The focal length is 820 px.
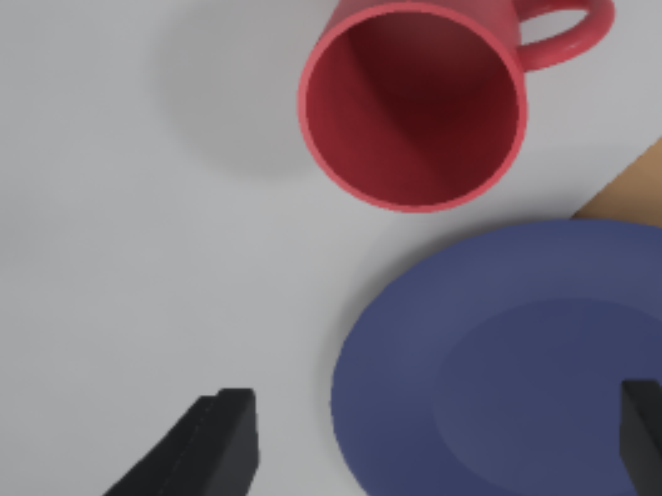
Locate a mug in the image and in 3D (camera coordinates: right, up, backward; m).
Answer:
(432, 76), at (0.046, 0.079, -0.364)

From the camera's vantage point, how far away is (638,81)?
1.155 ft

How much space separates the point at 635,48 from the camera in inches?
13.54

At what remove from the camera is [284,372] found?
1.599 ft

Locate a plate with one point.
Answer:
[535,377]

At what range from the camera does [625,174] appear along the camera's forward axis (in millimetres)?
378

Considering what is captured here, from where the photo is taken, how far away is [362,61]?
1.201ft

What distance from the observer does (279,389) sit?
49.6 cm

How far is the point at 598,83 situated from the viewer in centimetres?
35.6

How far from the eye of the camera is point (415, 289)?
1.376 ft
